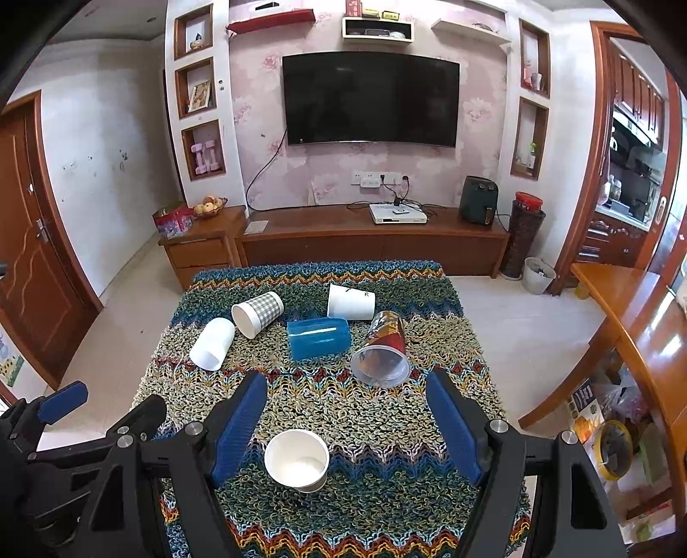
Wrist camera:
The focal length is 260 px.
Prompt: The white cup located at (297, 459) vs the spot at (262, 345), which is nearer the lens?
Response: It's the white cup located at (297, 459).

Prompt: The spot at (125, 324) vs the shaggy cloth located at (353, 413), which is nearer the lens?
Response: It's the shaggy cloth located at (353, 413).

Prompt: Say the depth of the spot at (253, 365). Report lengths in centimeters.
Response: Around 43.5 centimeters.

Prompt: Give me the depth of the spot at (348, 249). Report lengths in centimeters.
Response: 150.1 centimeters.

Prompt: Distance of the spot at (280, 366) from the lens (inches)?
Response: The spot at (280, 366) sits about 17.1 inches away.

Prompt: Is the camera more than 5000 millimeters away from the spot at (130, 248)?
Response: no

